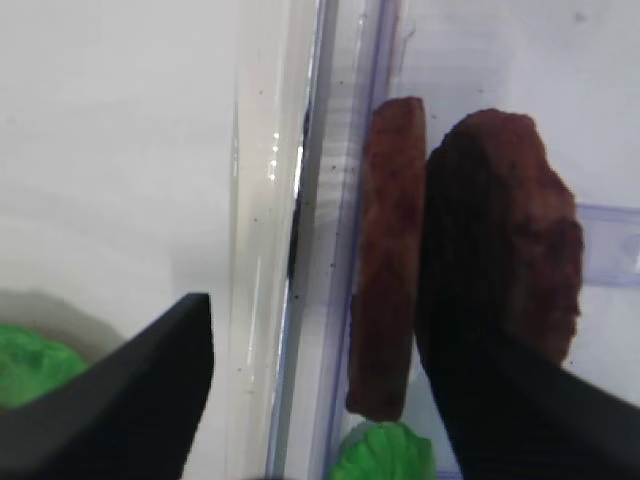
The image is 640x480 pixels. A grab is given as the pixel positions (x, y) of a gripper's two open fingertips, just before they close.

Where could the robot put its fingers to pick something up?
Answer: [[301, 243], [430, 255]]

